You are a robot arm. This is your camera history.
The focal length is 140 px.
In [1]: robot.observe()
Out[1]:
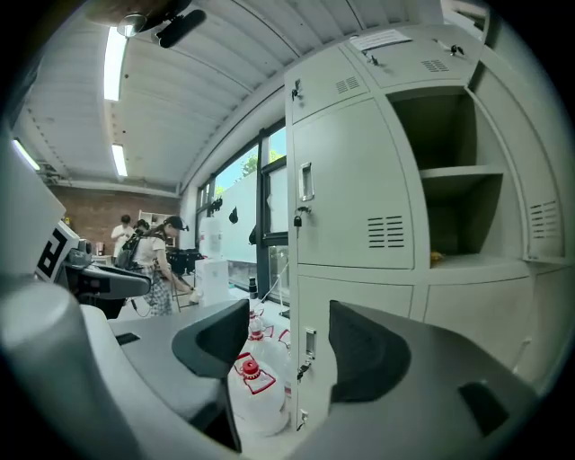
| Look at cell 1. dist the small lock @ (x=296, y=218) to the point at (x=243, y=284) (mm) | 1765 |
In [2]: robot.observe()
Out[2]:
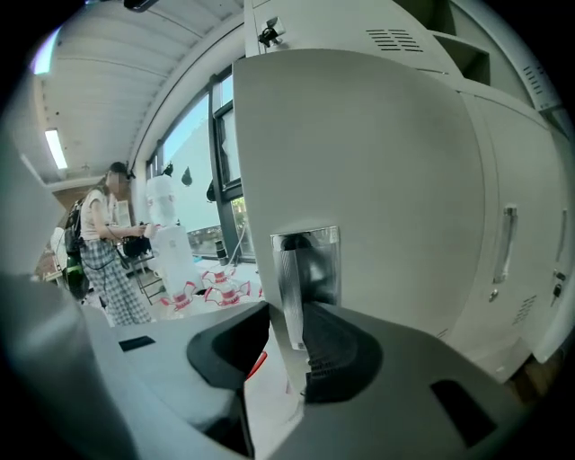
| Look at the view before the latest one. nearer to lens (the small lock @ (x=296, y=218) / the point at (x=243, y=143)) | small lock @ (x=296, y=218) |
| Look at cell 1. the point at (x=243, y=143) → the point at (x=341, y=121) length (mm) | 2096 |
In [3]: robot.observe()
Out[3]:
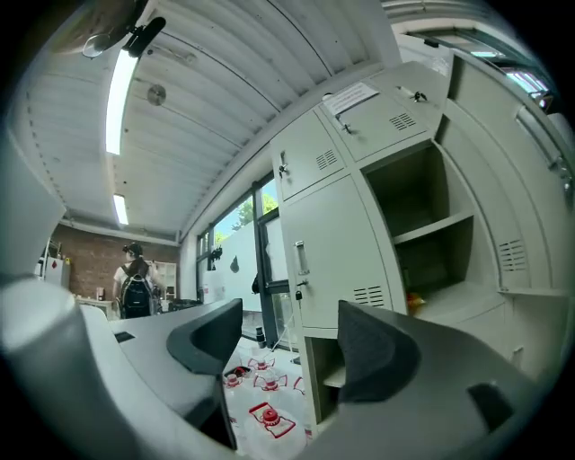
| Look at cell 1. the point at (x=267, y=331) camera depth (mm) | 708 |
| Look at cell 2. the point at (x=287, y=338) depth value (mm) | 102 |
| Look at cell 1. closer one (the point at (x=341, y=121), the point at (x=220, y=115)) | point at (x=341, y=121) |
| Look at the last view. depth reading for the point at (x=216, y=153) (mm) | 1669 |
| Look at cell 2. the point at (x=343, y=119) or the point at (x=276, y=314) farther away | point at (x=276, y=314) |
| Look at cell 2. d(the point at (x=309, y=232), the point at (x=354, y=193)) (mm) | 39 |
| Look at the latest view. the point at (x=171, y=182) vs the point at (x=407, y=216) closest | point at (x=407, y=216) |
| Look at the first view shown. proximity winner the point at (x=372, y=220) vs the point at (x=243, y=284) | point at (x=372, y=220) |
